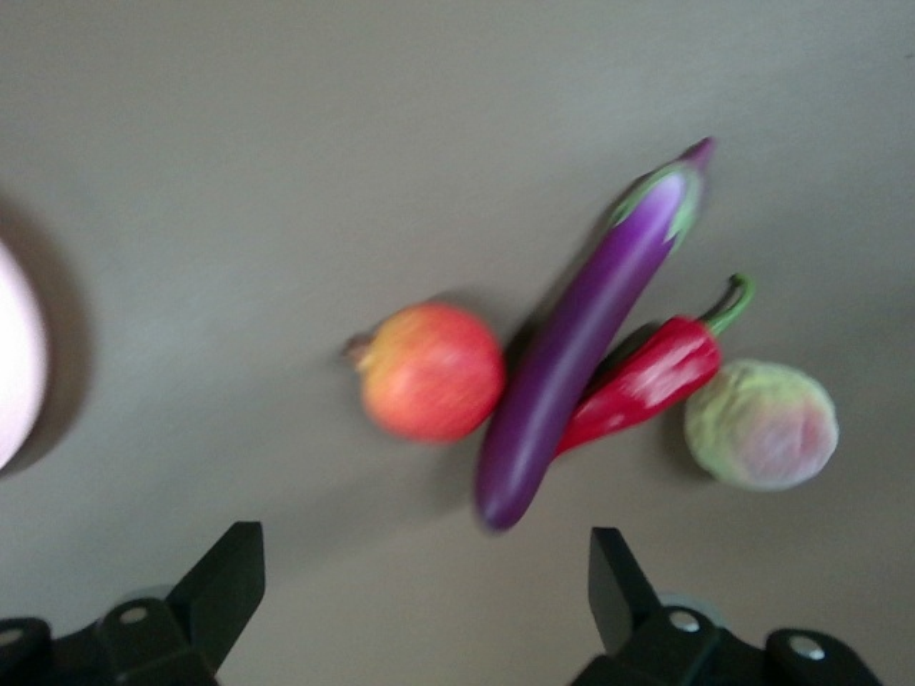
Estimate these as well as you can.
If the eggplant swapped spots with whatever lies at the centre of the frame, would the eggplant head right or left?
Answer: left
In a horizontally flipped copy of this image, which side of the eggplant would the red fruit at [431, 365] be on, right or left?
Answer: right
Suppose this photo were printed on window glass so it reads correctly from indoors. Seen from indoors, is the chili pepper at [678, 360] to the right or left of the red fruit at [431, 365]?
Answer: right
